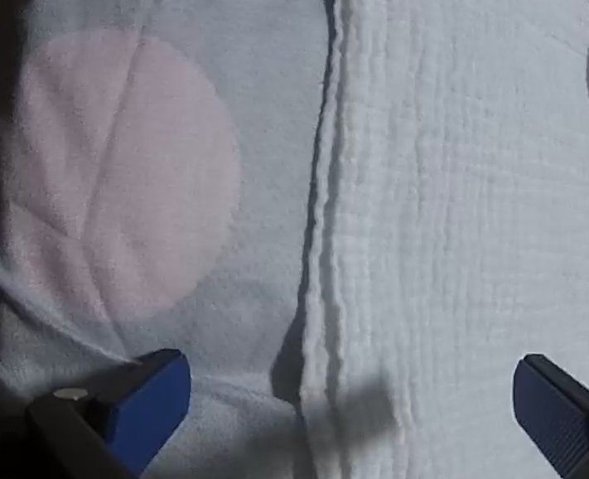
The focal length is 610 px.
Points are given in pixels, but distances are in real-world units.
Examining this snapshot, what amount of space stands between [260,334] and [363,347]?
0.03m

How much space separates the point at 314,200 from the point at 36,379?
0.09 meters

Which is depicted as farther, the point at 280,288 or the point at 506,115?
the point at 506,115

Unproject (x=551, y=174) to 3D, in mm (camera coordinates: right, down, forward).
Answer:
(105, -26, 242)

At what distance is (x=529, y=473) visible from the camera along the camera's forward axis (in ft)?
0.74

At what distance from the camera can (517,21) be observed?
0.23 meters

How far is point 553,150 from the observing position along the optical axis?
9.62 inches

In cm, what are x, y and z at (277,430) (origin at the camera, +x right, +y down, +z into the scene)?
(-0.5, 5.3, 16.9)

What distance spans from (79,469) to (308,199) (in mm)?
113

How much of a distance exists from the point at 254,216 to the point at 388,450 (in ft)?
0.27

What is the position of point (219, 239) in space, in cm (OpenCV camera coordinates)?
(-1.9, 0.0, 16.2)

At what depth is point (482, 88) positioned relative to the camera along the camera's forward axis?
0.22 m

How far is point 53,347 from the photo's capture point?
14.2 cm

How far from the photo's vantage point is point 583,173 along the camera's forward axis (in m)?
0.26

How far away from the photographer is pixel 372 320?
18.3 centimetres

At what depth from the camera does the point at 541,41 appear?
24.5cm

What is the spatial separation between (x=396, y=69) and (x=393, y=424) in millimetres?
112

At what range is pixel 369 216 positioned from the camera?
0.606ft

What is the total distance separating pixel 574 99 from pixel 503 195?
7.5 centimetres
